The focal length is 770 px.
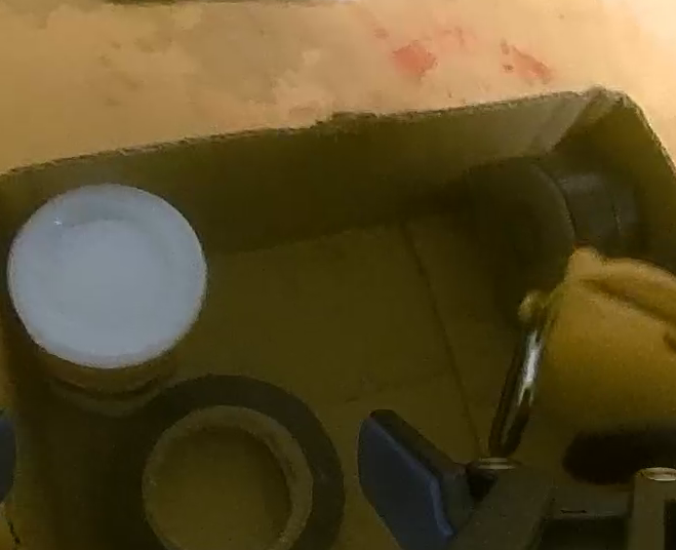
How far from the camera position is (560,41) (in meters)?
0.32

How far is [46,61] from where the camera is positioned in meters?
0.24

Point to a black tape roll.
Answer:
(232, 496)

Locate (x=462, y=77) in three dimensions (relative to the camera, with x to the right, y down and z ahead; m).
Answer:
(0.050, -0.077, 0.290)

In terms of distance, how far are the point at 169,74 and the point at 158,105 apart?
14 millimetres

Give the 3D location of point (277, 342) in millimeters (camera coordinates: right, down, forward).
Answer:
(-18, 20, 227)

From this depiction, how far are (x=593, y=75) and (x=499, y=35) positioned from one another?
4.7 cm

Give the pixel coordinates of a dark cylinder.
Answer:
(555,203)

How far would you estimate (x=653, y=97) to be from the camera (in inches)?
12.63

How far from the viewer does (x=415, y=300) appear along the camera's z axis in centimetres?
24.6

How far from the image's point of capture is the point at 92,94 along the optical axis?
24.2 centimetres

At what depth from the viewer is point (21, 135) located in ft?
0.75

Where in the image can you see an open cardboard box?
(299, 167)

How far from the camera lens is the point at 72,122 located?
0.773 ft

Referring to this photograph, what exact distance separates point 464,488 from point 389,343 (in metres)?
0.13

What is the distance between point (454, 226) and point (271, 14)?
105 millimetres

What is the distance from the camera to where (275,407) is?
0.21 m

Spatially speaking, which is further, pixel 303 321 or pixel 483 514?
pixel 303 321

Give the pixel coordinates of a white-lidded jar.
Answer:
(106, 280)

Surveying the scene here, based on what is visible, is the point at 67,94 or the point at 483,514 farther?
the point at 67,94
